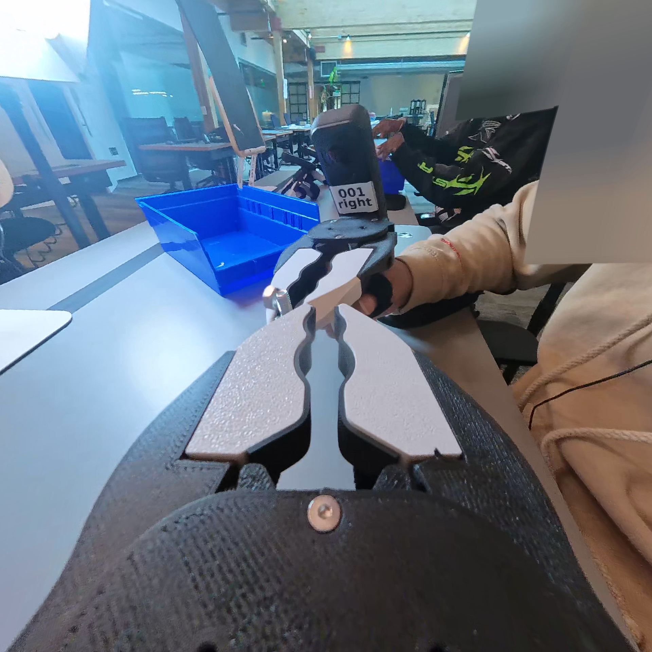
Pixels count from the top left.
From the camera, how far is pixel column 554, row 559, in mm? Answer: 48 millimetres
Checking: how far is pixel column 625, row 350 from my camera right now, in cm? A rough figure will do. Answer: 20 centimetres
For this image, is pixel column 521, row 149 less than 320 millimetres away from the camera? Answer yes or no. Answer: no
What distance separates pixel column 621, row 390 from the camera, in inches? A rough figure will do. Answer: 8 inches
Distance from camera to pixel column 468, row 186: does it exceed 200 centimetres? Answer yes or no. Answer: no
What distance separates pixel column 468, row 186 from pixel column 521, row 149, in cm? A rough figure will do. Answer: 15 centimetres
